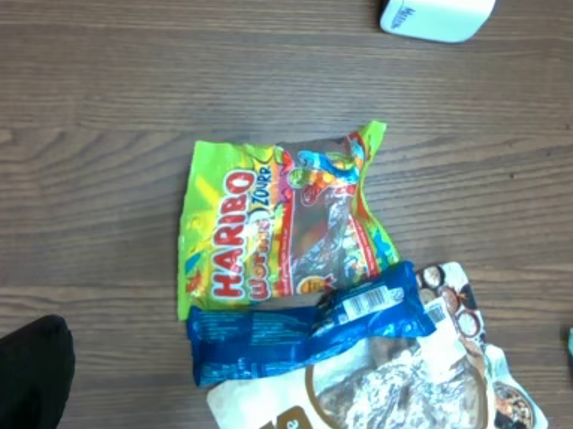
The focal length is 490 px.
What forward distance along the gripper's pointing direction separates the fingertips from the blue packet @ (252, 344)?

It's 19.6 centimetres.

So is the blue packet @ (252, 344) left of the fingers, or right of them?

For the blue packet @ (252, 344), it's left.

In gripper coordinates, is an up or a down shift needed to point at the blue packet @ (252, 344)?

You'd move down.

